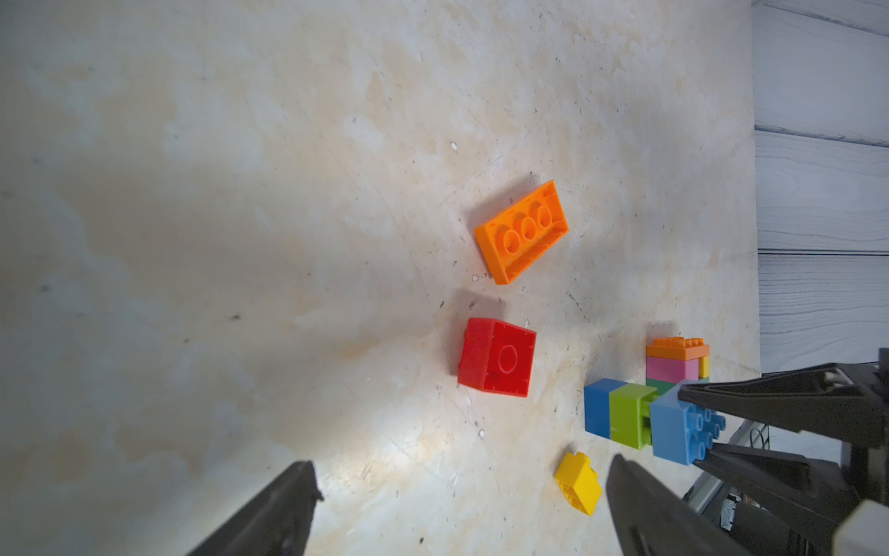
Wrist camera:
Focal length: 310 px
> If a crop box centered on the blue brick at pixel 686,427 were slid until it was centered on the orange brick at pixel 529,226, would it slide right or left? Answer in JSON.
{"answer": "left"}
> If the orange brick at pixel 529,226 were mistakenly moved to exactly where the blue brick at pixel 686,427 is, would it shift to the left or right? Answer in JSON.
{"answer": "right"}
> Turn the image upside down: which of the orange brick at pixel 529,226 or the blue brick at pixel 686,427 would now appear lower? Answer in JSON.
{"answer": "the orange brick"}
